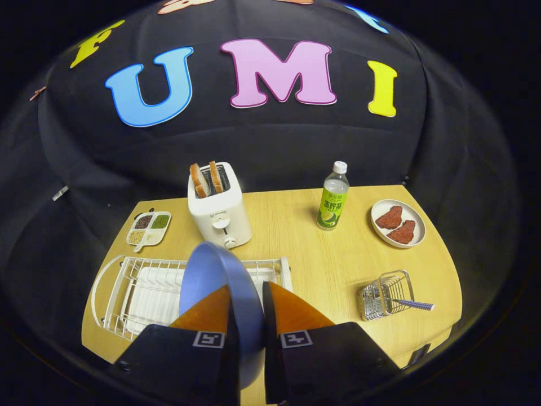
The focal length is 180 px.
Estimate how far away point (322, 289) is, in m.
0.363
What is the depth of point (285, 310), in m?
0.095
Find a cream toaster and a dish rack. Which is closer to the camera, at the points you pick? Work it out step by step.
Cream toaster: pixel (217, 210), depth: about 37.4 cm
Dish rack: pixel (142, 306), depth: about 33.4 cm
Compare the depths: 33.4 < 37.4
Closer: dish rack
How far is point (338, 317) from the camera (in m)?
0.300
